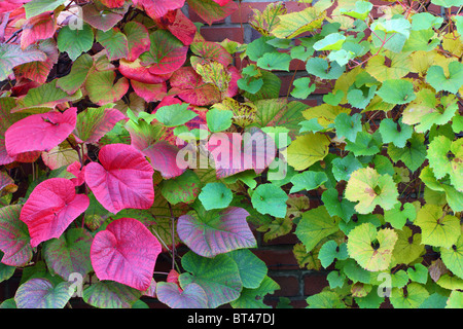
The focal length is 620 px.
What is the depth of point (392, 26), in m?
1.531
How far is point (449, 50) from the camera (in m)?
1.704
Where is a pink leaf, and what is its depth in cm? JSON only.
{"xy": [126, 253], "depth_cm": 156.4}
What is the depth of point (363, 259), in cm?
160.5
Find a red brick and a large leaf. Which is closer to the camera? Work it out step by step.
Red brick: pixel (222, 33), depth: about 205.9 cm
Large leaf: pixel (216, 230), depth: about 165.6 cm
Compare the depths: 165.6 < 205.9
Closer: large leaf
